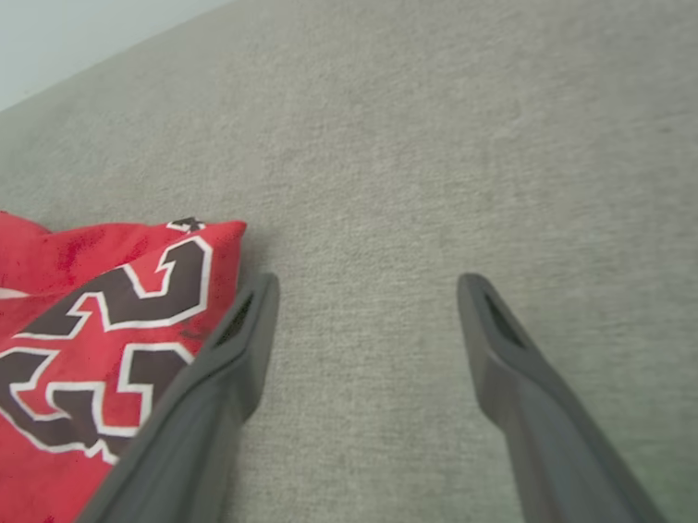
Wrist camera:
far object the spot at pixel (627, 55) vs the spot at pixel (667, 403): spot at pixel (627, 55)
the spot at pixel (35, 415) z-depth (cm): 14.7
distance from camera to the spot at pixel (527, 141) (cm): 16.3
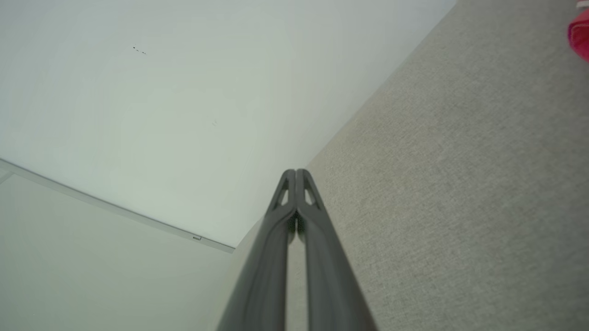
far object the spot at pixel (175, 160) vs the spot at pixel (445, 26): spot at pixel (175, 160)
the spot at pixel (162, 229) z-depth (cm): 109.7
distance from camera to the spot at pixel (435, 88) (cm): 26.3
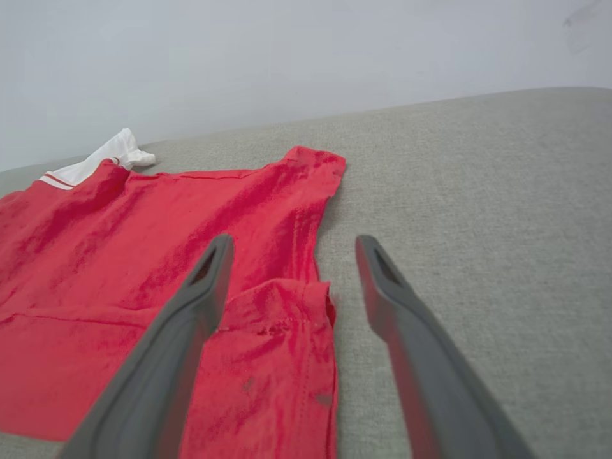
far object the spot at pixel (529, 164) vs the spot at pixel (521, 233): spot at pixel (529, 164)
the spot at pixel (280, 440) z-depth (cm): 13.4
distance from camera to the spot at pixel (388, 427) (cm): 14.0
